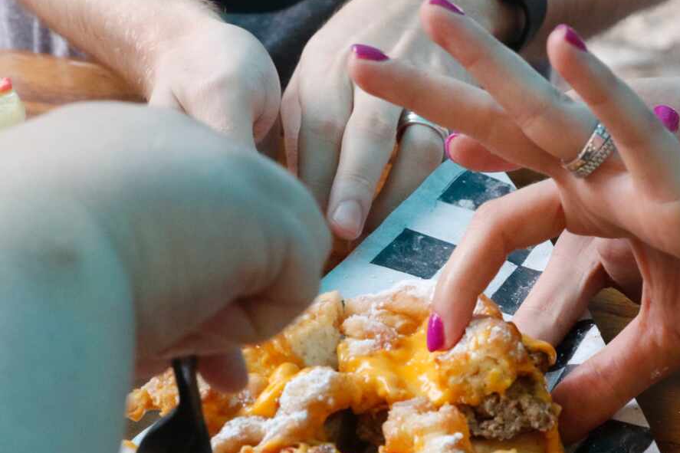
In the comparison between the silver ring at (592, 153) and the black plastic fork at (182, 442), the closer to the camera is the black plastic fork.
From the black plastic fork at (182, 442) to the silver ring at (592, 153) it is 8 inches.
